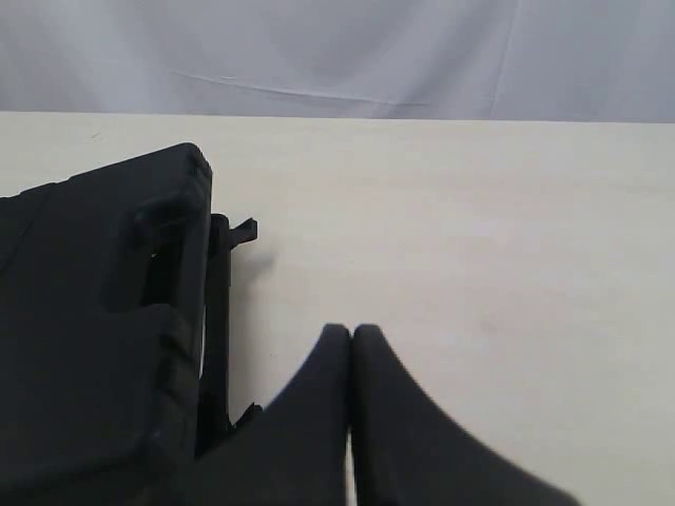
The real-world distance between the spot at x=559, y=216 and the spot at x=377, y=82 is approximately 0.69 metres.
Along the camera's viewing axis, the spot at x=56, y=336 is 0.24 metres out.
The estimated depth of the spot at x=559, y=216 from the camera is 0.48 metres.
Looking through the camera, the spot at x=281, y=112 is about 1.15 metres away.
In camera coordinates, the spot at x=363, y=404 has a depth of 0.09 metres.
